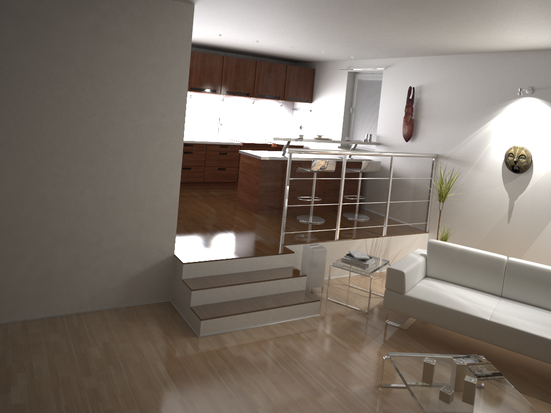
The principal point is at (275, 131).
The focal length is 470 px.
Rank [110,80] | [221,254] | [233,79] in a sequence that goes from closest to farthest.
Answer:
[110,80] < [221,254] < [233,79]

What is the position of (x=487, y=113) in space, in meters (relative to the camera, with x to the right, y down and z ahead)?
(2.53, -0.21, 5.61)

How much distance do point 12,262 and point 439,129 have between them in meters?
5.03

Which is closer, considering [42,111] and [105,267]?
[42,111]

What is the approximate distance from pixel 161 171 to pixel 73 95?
3.33ft

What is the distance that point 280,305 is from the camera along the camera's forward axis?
4.25 m

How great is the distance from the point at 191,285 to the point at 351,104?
471 cm

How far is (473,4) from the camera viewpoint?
11.1 ft

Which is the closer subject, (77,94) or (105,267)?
(77,94)

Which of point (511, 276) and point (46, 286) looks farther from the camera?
point (511, 276)

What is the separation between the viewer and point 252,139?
8.60 meters

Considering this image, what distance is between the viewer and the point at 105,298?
419 cm

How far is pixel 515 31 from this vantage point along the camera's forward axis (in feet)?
13.9

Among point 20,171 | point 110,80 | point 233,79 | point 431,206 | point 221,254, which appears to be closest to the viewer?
point 20,171

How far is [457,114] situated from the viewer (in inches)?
235

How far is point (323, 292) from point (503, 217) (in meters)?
2.24

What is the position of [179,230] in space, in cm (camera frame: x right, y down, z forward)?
(-107, 111, 528)

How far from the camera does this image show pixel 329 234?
224 inches

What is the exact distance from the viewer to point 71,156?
393cm

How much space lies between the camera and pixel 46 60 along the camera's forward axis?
12.4 ft

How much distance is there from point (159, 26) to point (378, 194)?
4340mm

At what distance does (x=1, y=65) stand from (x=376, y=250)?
4.47 metres

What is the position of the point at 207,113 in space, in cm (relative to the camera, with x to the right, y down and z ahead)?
(-121, -32, 837)
